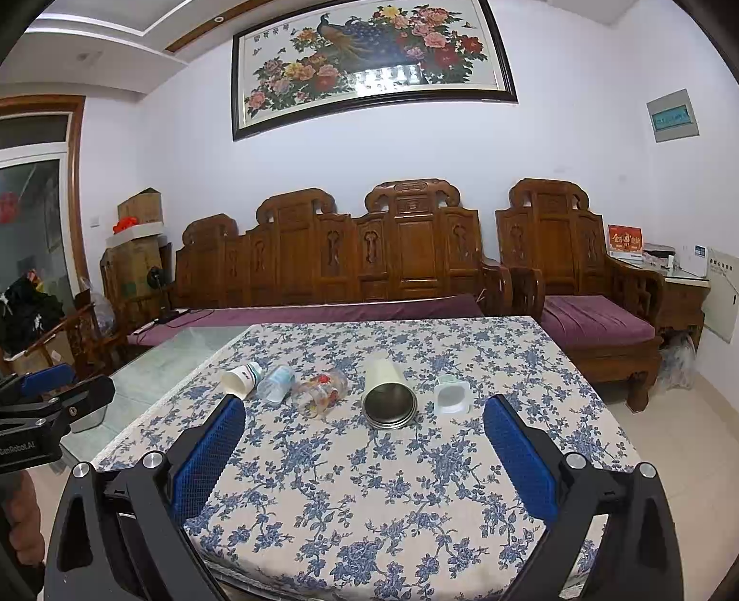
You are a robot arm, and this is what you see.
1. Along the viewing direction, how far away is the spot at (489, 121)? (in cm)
Estimated at 136.2 centimeters.
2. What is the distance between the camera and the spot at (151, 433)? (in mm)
I'd estimate 435 millimeters.
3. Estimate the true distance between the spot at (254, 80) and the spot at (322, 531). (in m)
My estimate is 2.298 meters.
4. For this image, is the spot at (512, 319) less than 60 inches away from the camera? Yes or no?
Yes
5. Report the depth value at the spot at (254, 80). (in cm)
149.9 centimeters.
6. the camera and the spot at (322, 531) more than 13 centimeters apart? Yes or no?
Yes
